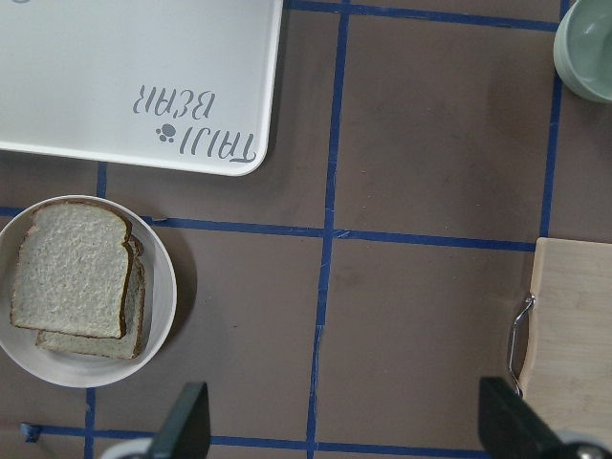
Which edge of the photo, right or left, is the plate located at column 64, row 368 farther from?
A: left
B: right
B: right
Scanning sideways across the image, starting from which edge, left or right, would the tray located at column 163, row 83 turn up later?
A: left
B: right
B: right
